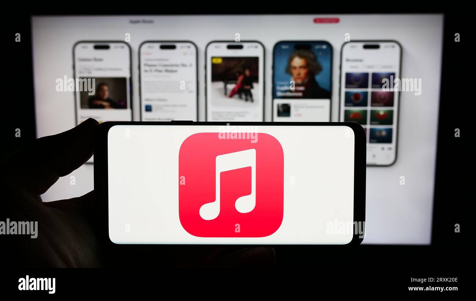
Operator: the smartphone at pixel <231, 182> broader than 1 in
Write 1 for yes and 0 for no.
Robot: 1
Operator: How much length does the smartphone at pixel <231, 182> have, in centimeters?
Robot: 15.7 cm
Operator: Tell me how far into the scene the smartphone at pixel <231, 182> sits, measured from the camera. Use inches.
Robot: 7.3 in
